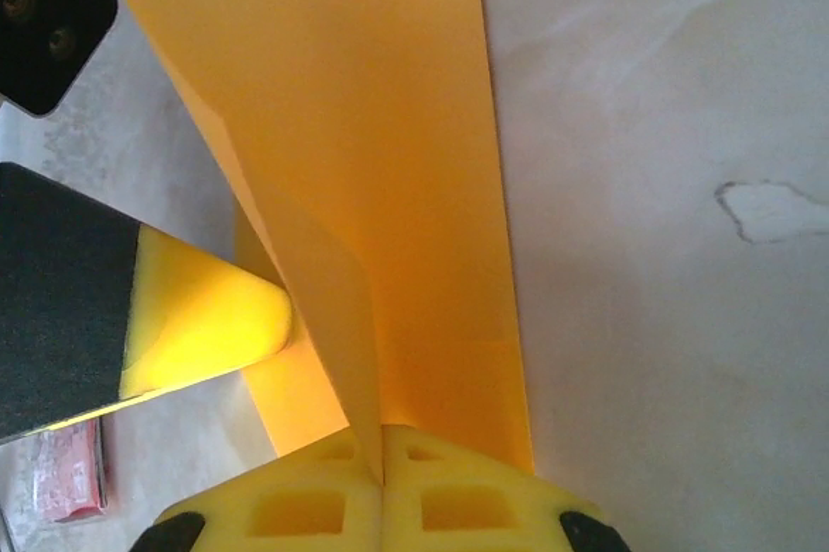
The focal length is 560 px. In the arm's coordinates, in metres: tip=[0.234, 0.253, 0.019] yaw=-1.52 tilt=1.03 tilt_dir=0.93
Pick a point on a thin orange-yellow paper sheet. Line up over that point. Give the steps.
Thin orange-yellow paper sheet: pixel (324, 61)
Spot straight below the gripper: (428, 444)
Offset right in the picture ≈ -0.024 m
Offset up in the picture ≈ 0.079 m
Picture right, in the arm's axes = (cos(yaw), sin(yaw)) = (cos(-1.52), sin(-1.52)) = (0.051, -0.999)
Picture up, in the arm's axes = (-sin(yaw), cos(yaw)) = (0.999, 0.051)
Move = offset right × picture right + offset up × picture up = -0.024 × (0.051, -0.999) + 0.079 × (0.999, 0.051) = (0.078, 0.028) m
New position = tip + move = (0.234, 0.253) + (0.078, 0.028) = (0.312, 0.281) m
Distance to move = √(0.078² + 0.028²) = 0.083 m
Lined up already (within 0.02 m)? 0.083 ≥ 0.02, so no
